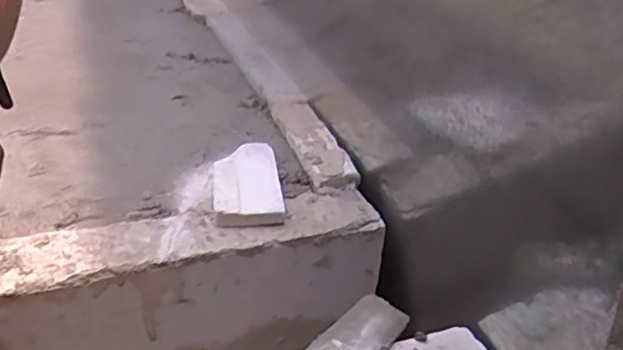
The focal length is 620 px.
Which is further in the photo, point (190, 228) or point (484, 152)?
point (190, 228)

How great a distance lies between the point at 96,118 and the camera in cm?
114.7

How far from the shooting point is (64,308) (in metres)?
0.780

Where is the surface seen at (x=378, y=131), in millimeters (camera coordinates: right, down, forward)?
(105, -68, 961)

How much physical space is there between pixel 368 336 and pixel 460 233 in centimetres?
19.4

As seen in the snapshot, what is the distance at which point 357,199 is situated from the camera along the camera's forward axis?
3.152 feet

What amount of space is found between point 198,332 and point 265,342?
4.39 inches

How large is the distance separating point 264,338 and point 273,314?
5.3 centimetres

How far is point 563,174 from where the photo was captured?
1.705ft

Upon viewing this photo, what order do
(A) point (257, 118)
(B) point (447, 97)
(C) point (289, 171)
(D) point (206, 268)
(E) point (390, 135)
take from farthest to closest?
1. (A) point (257, 118)
2. (C) point (289, 171)
3. (E) point (390, 135)
4. (D) point (206, 268)
5. (B) point (447, 97)

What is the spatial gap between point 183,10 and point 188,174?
866 mm

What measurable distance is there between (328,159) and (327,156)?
0.049ft

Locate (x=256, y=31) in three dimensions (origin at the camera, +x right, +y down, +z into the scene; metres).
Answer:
(-0.135, -0.351, 1.512)

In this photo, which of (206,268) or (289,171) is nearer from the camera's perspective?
(206,268)

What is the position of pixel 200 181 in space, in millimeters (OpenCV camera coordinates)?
(-174, 11, 966)

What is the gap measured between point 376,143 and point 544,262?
14.42 inches

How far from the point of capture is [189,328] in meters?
0.859

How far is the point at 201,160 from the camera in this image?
1.025 m

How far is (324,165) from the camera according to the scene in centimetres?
97.0

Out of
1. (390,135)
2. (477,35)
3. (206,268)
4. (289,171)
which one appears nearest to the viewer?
(477,35)

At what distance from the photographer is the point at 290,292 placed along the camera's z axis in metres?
0.895

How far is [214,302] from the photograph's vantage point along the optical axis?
84.4 centimetres

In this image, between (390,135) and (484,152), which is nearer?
(484,152)
